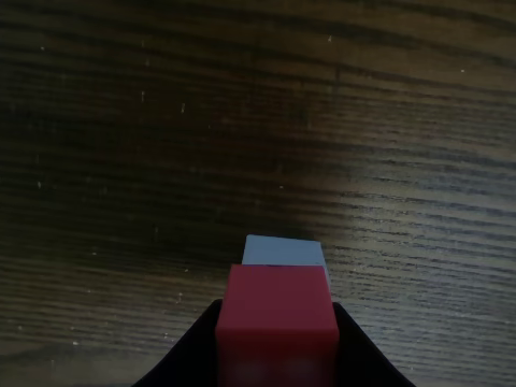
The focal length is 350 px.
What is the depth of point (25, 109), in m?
0.111
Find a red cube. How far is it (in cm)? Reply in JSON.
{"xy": [277, 306], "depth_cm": 8.0}
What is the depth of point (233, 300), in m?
0.082
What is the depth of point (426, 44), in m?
0.104
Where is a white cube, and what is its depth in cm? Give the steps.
Position in the image: (285, 253)
Endpoints: (245, 244), (324, 263)
Span in pixels = √((324 - 245)² + (263 - 244)²) = 81 px
Actual span ≈ 2.7 cm
Depth = focal length · actual span / span in pixels = 350 · 2.7 / 81 = 11.7 cm
